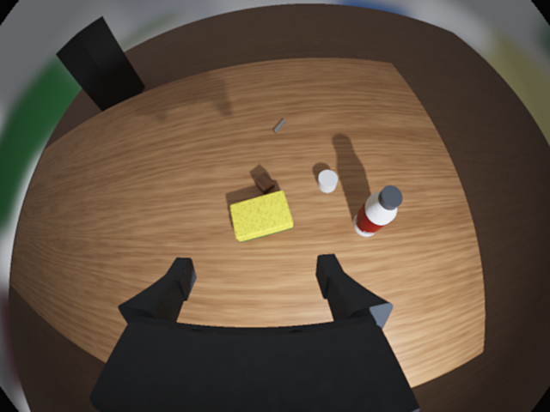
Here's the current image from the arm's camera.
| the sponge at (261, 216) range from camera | 323 millimeters |
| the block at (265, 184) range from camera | 350 millimeters |
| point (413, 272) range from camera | 285 millimeters |
